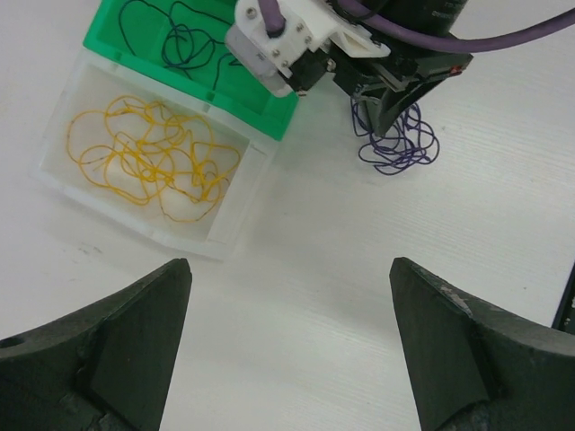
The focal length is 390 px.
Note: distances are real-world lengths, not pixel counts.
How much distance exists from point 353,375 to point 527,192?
0.24 metres

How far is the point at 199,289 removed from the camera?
1.296 feet

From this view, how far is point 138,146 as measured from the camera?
1.300 feet

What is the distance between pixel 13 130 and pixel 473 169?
482 millimetres

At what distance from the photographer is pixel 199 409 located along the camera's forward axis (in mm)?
393

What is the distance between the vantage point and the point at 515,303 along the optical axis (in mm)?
354

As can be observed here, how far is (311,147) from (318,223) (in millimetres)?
74

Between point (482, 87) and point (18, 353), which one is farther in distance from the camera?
point (482, 87)

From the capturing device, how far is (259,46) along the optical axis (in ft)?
0.60

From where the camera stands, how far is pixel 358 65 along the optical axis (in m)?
0.22

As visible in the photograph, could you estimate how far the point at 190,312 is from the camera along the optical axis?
0.40 metres

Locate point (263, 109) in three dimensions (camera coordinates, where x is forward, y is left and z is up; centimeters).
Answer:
(34.4, 2.1, 9.4)

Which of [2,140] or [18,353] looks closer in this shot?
[18,353]

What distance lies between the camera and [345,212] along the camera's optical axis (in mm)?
376

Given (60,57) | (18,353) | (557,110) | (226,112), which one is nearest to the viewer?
(18,353)

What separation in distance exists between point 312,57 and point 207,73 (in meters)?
0.24

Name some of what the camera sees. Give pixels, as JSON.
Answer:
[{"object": "dark blue cable", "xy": [177, 40]}, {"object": "clear tray", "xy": [245, 202]}, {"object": "yellow cable", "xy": [145, 162]}]

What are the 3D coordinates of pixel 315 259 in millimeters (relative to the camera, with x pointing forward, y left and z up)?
(379, -28, -43)
